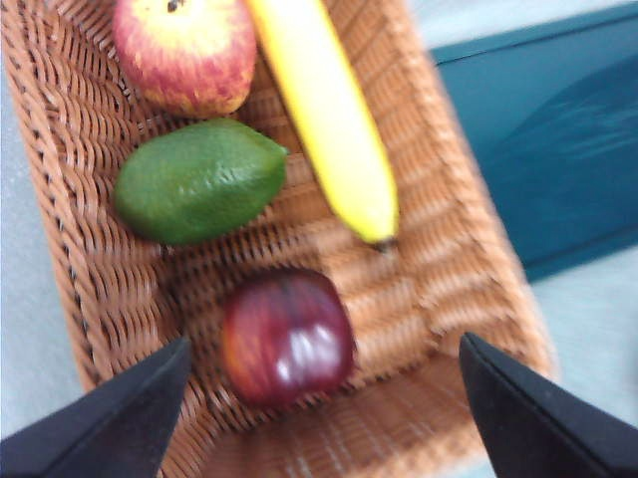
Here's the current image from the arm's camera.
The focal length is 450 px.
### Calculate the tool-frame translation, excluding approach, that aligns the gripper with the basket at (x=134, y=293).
left: 9.2 cm and down: 2.8 cm

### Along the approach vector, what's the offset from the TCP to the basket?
~8.8 cm

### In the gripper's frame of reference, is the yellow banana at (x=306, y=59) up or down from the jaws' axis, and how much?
up: 7.6 cm

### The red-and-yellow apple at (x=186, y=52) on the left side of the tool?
yes

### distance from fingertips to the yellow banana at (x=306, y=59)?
~16.2 cm

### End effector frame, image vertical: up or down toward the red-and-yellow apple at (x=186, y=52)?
up

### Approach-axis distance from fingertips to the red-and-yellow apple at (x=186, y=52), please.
~11.8 cm

